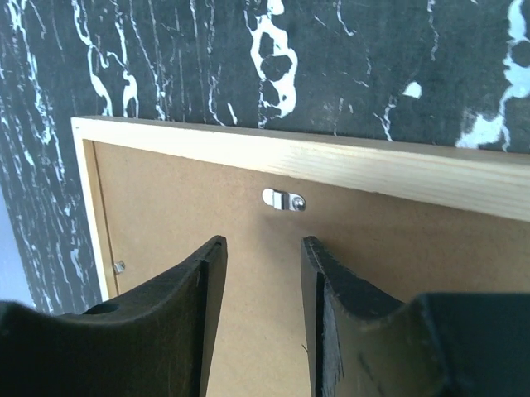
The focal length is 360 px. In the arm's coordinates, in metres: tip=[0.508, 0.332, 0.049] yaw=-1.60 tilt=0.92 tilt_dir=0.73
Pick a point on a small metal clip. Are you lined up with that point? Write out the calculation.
Small metal clip: pixel (283, 200)
Spot straight below the gripper: (292, 232)
Gap right in the image ≈ -0.003 m
Gap up in the image ≈ 0.015 m
Image right, in the arm's axes = (cos(yaw), sin(yaw)) = (cos(-1.60), sin(-1.60)) = (-0.029, -1.000)
Image up, in the arm's axes = (-sin(yaw), cos(yaw)) = (1.000, -0.029)
Move = gap right × image right + gap up × image up = -0.003 × (-0.029, -1.000) + 0.015 × (1.000, -0.029) = (0.015, 0.003) m
Goal = tip + move = (0.508, 0.332) + (0.015, 0.003) = (0.523, 0.335) m
Distance to move = √(0.015² + 0.003²) = 0.015 m
Lined up (within 0.02 m)? 0.015 < 0.02, so yes
